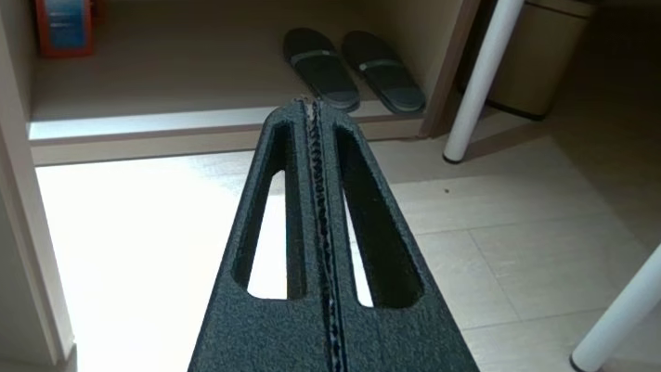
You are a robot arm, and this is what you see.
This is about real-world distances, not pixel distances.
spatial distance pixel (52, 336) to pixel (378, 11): 99.3 cm.
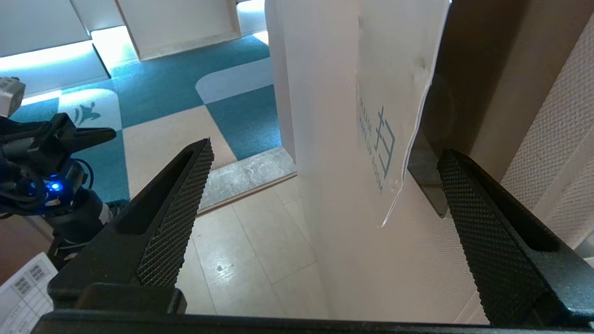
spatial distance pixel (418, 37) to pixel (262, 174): 141.9 cm.
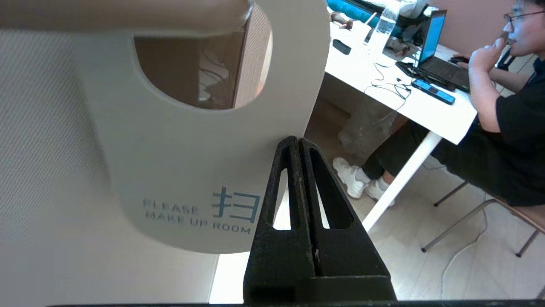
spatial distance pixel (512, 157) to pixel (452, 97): 27.0 cm.
